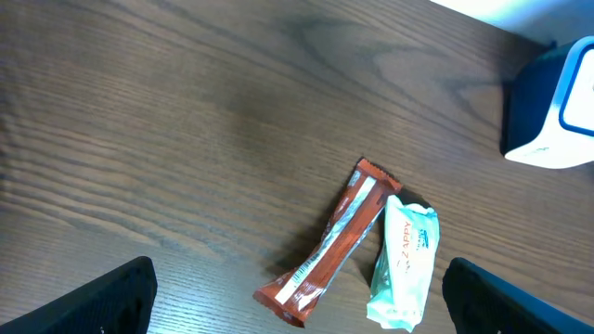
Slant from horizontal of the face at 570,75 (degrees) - 24°
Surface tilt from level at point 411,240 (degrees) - 10°
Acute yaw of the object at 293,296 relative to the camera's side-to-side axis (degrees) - 48°
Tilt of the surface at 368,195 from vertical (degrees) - 63°
